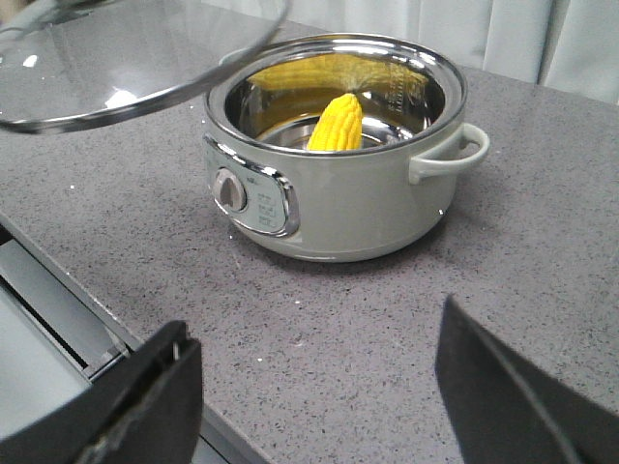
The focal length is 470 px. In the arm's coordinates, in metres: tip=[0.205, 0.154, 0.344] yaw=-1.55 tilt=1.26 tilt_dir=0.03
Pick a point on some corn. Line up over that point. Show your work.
Corn: at (338, 128)
Where the gripper would land: below the image
Gap right in the image ≈ 0.022 m
Gap up in the image ≈ 0.349 m
Image right, in the arm's axes = (cos(yaw), sin(yaw)) = (cos(-1.55), sin(-1.55)) = (0.021, -1.000)
Image up, in the arm's axes = (-sin(yaw), cos(yaw)) = (1.000, 0.021)
Move = gap right × image right + gap up × image up = 0.022 × (0.021, -1.000) + 0.349 × (1.000, 0.021) = (0.349, -0.015) m
Goal = tip + move = (0.205, 0.154) + (0.349, -0.015) = (0.554, 0.139) m
Distance to move = √(0.349² + (-0.015)²) = 0.349 m
Already lined up (within 0.02 m)? 0.349 ≥ 0.02, so no
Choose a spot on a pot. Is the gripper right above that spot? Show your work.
Pot: at (351, 205)
Where the gripper would land: below the image
Gap right in the image ≈ 0.026 m
Gap up in the image ≈ 0.233 m
Image right, in the arm's axes = (cos(yaw), sin(yaw)) = (cos(-1.55), sin(-1.55)) = (0.021, -1.000)
Image up, in the arm's axes = (-sin(yaw), cos(yaw)) = (1.000, 0.021)
Move = gap right × image right + gap up × image up = 0.026 × (0.021, -1.000) + 0.233 × (1.000, 0.021) = (0.234, -0.021) m
Goal = tip + move = (0.205, 0.154) + (0.234, -0.021) = (0.439, 0.133) m
Distance to move = √(0.234² + (-0.021)²) = 0.235 m
Lined up (within 0.02 m)? 0.235 ≥ 0.02, so no
